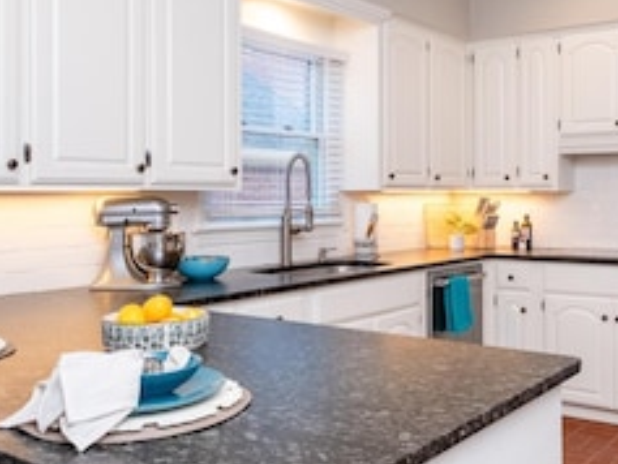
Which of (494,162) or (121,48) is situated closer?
(121,48)

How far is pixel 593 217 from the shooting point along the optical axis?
4.55 m

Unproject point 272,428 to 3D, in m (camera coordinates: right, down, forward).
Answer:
(-0.05, 0.31, 1.21)

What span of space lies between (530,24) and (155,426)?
13.0ft

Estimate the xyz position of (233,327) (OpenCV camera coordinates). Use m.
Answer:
(-0.20, 0.26, 2.13)

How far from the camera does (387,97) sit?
4068 millimetres

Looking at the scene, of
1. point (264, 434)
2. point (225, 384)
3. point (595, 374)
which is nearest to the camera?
point (264, 434)

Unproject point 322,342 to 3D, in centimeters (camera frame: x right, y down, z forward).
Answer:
(4, 27, 187)

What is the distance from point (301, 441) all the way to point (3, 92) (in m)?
1.82

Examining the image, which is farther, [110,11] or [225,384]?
[110,11]

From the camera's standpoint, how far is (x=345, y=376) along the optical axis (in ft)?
4.98

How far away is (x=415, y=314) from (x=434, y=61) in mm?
1625

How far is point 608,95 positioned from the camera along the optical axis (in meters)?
4.13

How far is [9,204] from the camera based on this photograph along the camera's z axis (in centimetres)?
284

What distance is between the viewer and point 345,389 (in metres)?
1.42

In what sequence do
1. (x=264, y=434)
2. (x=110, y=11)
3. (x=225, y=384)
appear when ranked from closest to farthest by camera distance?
1. (x=264, y=434)
2. (x=225, y=384)
3. (x=110, y=11)

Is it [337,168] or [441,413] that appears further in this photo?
[337,168]

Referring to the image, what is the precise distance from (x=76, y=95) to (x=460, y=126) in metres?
2.67

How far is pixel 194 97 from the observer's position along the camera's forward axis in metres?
3.06

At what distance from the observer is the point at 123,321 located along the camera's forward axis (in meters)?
1.70

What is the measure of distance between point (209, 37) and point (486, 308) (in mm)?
2252

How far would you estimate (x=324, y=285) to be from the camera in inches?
126

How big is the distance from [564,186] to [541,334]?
0.98 m
